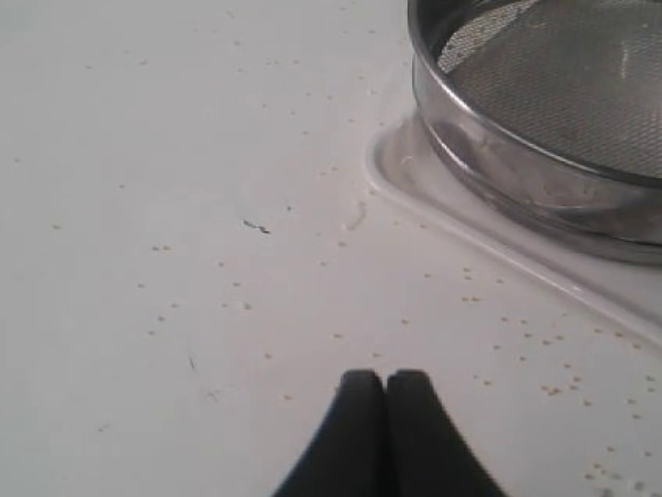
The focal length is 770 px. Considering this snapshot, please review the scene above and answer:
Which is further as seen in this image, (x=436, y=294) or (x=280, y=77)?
(x=280, y=77)

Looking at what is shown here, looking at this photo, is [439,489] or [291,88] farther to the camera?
[291,88]

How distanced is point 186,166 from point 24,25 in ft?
0.550

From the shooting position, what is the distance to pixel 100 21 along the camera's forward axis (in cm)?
44.4

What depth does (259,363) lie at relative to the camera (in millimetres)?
274

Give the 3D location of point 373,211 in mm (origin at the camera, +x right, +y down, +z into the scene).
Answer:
(18, -16, 325)

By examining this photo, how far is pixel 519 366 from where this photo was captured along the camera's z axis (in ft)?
0.877

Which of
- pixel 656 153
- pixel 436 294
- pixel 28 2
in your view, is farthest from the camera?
pixel 28 2

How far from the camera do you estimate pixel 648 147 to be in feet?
1.087

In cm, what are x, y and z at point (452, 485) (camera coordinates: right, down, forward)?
(1.3, 2.5, 8.3)

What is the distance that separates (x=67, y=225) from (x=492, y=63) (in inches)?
8.43

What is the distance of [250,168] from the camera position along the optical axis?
1.145 ft

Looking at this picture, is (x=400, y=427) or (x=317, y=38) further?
(x=317, y=38)

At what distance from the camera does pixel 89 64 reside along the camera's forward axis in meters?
0.413

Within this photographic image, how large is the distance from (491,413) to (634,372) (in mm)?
54

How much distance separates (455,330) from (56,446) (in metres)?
0.139

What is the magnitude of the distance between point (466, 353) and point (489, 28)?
0.638 ft

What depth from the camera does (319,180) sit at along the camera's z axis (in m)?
0.341

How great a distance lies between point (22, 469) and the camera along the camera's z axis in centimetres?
25.1

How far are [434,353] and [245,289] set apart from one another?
0.077 m

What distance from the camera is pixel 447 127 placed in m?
0.307

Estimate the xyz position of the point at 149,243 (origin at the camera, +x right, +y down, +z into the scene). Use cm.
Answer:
(-7.4, -0.2, 32.0)

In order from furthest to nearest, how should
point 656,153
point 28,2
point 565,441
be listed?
point 28,2
point 656,153
point 565,441
